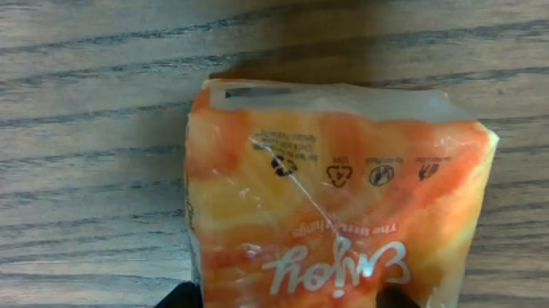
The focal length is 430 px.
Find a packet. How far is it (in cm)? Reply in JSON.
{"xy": [338, 170], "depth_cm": 7.6}
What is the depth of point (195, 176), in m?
0.075
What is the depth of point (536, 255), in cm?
10.9
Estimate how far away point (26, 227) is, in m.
0.103
